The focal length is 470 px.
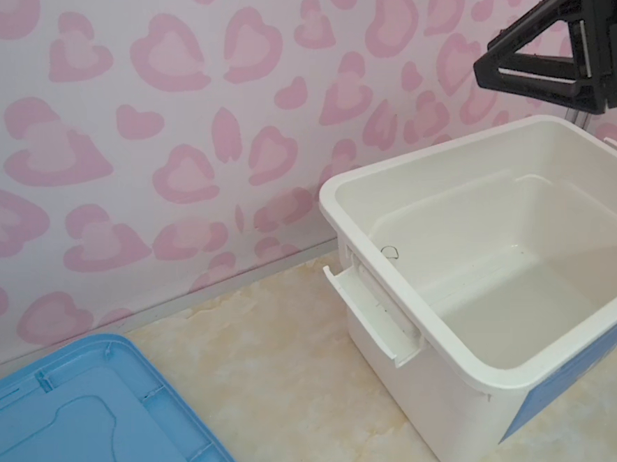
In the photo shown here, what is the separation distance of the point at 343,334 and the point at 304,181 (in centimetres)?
18.0

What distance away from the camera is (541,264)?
563mm

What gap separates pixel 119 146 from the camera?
474mm

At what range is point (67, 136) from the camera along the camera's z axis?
0.45 m

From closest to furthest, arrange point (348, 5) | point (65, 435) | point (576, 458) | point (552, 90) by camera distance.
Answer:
point (552, 90), point (576, 458), point (65, 435), point (348, 5)

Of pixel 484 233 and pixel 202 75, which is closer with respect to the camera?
pixel 202 75

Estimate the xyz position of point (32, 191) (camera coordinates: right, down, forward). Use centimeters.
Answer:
(-22.0, -3.0, 46.5)

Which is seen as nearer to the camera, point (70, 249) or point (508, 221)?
point (70, 249)

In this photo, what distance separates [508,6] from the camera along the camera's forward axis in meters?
0.57

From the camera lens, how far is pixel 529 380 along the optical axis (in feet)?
0.84

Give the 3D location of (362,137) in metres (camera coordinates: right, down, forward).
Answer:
(0.071, -0.108, 0.586)

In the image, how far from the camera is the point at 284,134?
1.763 ft

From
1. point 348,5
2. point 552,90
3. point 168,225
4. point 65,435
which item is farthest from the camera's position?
point 168,225

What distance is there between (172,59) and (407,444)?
38.0 cm

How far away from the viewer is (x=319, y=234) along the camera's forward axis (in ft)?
2.09

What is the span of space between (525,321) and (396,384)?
19.0cm

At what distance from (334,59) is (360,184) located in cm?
16.1

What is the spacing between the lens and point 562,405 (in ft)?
1.39

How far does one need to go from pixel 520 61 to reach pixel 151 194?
369 millimetres

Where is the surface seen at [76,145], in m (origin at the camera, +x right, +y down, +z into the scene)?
(-0.185, -0.066, 0.459)

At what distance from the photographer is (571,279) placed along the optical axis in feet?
1.73

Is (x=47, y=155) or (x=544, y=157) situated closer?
(x=47, y=155)

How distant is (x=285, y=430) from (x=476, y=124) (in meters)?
0.47
